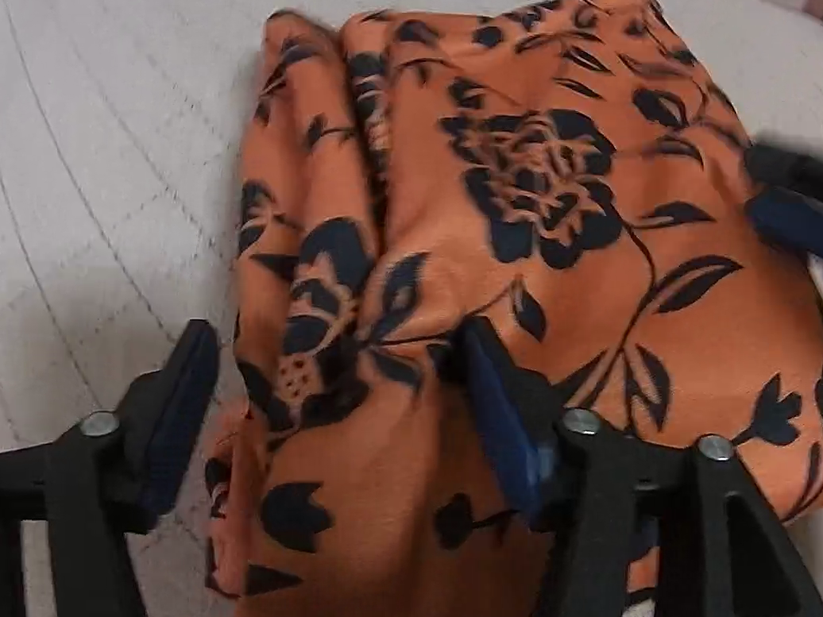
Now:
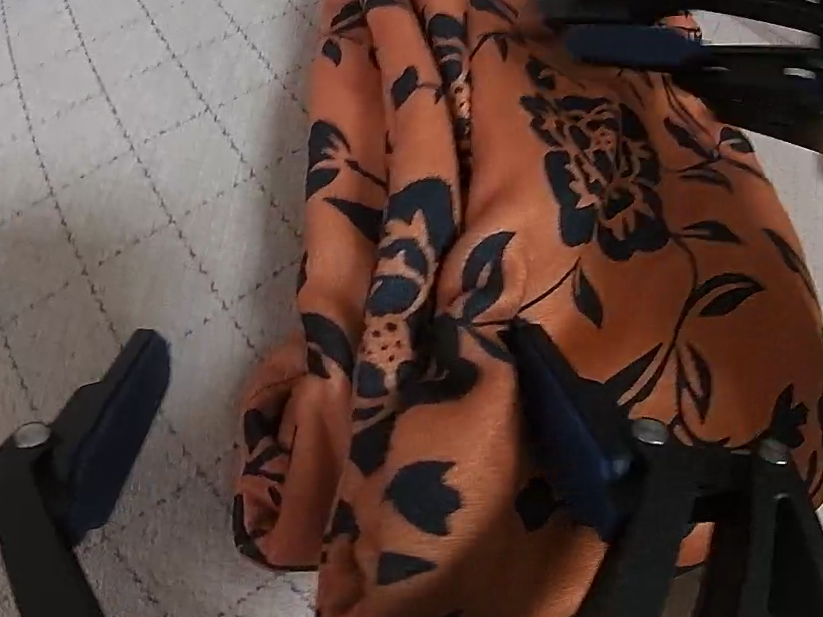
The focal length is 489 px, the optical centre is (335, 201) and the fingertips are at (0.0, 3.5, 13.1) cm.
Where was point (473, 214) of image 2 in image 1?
[390, 244]
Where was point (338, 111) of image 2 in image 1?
[266, 169]
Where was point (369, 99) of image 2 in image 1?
[293, 152]
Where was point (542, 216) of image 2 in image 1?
[464, 234]
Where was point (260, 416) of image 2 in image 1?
[219, 464]
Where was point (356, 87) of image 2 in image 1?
[284, 142]
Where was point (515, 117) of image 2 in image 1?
[432, 140]
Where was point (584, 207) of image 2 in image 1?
[514, 222]
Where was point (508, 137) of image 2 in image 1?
[423, 162]
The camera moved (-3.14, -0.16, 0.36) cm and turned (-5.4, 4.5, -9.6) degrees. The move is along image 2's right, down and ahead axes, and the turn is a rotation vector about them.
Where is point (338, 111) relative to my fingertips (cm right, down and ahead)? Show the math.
In image 1: (266, 169)
Lens distortion: small
With the camera's turn undone = (266, 169) rotated by (5.4, -4.5, 9.6) degrees = (236, 107)
Shift in x = 236 − 338 = -102 px
Pixels from centre = 236 − 335 = -99 px
Depth = (focal length × move right − pixels from centre × move ahead) / shift = (489 × (-3.14) − (-99) × 0.36) / (-102) = (-1535.46 − (-35.64)) / (-102) = -1499.82 / (-102) = 14.7 cm
Right of the camera = (x − centre x) × depth / focal length = (338 − 335) × 14.7 / 489 = 0.1 cm
Down from the camera = (y − centre y) × depth / focal length = (111 − 201) × 14.7 / 489 = -2.7 cm
From the fingertips = (right, down, depth) − fingertips = (0.1, -2.7, 14.7) − (0.0, 3.5, 13.1) = (0.1, -6.2, 1.6) cm
Between the fingers? no
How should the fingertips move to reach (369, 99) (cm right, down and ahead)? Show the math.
In image 1: (293, 152)
Lens distortion: small
With the camera's turn undone = (293, 152) rotated by (5.4, -4.5, 9.6) degrees = (266, 95)
Shift in x = 266 − 369 = -103 px
Pixels from centre = 266 − 335 = -69 px
Depth = (focal length × move right − pixels from centre × move ahead) / shift = (489 × (-3.14) − (-69) × 0.36) / (-103) = (-1535.46 − (-24.84)) / (-103) = -1510.62 / (-103) = 14.7 cm
Right of the camera = (x − centre x) × depth / focal length = (369 − 335) × 14.7 / 489 = 1.0 cm
Down from the camera = (y − centre y) × depth / focal length = (99 − 201) × 14.7 / 489 = -3.1 cm
From the fingertips = (right, down, depth) − fingertips = (1.0, -3.1, 14.7) − (0.0, 3.5, 13.1) = (1.0, -6.6, 1.6) cm
Between the fingers? no
